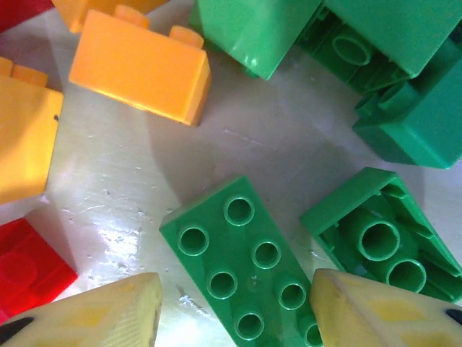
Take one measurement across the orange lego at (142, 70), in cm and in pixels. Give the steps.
Real span ≈ 1.9 cm
Edges: (131, 104), (155, 32)
Span in pixels = √((155 − 131)² + (104 − 32)²) = 76 px
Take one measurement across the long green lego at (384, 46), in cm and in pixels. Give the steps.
Real span ≈ 4.2 cm
Edges: (300, 46), (439, 46)
Span in pixels = 439 − 300 = 139 px
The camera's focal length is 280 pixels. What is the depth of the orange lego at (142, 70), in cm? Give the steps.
Distance from the camera = focal length × real span ÷ span in pixels = 280 × 1.9 ÷ 76 = 7.0 cm
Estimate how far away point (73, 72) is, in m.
0.071
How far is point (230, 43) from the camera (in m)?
0.086
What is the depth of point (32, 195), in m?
0.100
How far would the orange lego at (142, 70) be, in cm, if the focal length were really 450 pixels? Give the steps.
Distance from the camera = focal length × real span ÷ span in pixels = 450 × 1.9 ÷ 76 = 11.2 cm
